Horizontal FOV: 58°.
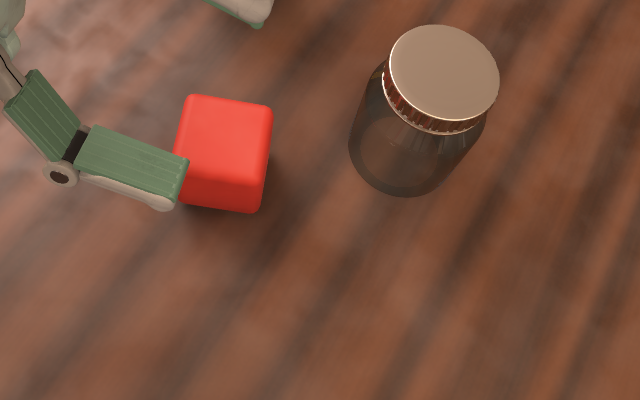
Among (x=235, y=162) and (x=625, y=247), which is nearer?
(x=235, y=162)

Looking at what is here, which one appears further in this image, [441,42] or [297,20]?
[297,20]

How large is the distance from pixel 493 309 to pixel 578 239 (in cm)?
7.8

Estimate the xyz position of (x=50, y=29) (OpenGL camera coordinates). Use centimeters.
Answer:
(-17.6, 11.1, -37.8)

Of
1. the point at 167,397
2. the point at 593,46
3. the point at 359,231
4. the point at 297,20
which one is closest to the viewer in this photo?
the point at 167,397

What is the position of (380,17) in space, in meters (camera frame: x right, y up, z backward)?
(0.044, 0.132, -0.420)

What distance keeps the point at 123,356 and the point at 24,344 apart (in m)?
0.051

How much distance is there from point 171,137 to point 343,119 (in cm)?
11.1

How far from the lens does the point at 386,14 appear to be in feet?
1.383

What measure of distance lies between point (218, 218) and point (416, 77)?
14.1 cm

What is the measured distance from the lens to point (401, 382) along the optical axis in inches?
12.70

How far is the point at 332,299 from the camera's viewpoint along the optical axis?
13.20 inches

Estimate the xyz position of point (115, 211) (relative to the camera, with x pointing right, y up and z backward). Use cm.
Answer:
(-11.9, -0.7, -33.7)

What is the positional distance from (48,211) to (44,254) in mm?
26

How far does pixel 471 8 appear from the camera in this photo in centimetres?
43.5

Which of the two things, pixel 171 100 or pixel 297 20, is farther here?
pixel 297 20

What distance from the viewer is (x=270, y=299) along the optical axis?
0.330m

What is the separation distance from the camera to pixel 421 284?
13.63 inches

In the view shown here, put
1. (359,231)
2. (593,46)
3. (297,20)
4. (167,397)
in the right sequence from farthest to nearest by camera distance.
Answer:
(593,46) > (297,20) > (359,231) > (167,397)

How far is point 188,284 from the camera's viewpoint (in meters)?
0.327

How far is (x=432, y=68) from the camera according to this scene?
29.6 centimetres

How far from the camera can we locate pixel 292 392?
12.31 inches
